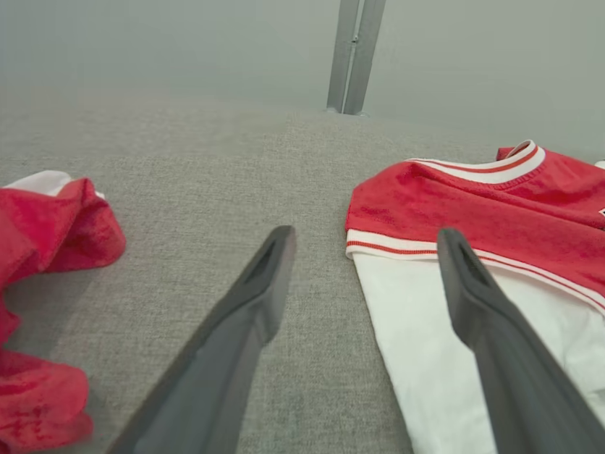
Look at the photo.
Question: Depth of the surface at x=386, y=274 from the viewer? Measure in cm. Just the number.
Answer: 20.0

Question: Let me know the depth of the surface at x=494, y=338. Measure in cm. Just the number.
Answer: 6.6

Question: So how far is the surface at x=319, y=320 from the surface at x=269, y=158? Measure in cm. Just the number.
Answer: 15.2

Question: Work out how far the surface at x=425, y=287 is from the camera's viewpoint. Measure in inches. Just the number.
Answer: 7.6

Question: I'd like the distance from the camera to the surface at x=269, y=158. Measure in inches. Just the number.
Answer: 11.4

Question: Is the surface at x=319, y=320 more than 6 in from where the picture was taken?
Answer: Yes

